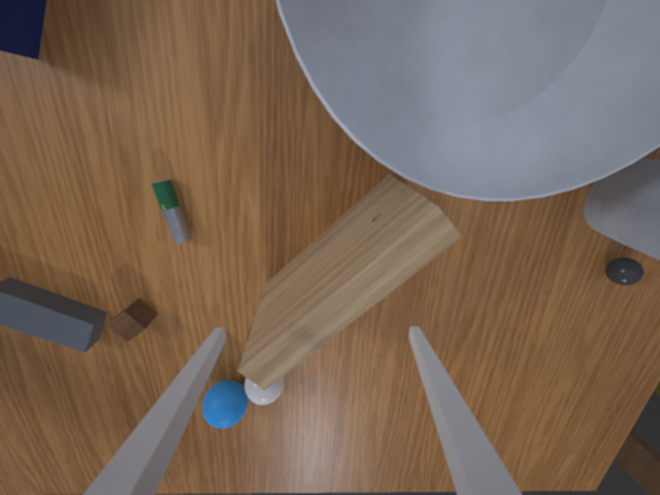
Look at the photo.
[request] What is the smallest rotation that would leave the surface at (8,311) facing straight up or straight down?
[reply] Approx. 0 degrees.
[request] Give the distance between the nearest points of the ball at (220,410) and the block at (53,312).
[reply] Approx. 4.5 inches.
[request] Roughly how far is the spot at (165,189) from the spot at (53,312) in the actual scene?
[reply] Approx. 6.0 inches.
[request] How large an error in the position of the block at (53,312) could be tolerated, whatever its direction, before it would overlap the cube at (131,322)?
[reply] Approx. 0.5 inches.
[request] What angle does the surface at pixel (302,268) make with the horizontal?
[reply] Approx. 90 degrees.
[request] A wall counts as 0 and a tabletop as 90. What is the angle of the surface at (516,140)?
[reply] Approx. 47 degrees.
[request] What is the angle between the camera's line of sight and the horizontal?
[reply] Approx. 68 degrees.
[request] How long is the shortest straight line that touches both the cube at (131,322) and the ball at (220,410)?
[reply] Approx. 3.4 inches.
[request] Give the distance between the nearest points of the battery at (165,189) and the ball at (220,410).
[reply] Approx. 5.8 inches.
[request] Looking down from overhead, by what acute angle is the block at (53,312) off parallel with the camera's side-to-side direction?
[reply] Approx. 28 degrees.
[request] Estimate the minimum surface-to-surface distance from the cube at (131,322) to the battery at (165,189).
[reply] Approx. 2.9 inches.
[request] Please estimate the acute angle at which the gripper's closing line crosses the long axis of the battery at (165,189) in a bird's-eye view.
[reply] Approx. 81 degrees.
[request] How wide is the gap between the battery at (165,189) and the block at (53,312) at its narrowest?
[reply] Approx. 4.2 inches.
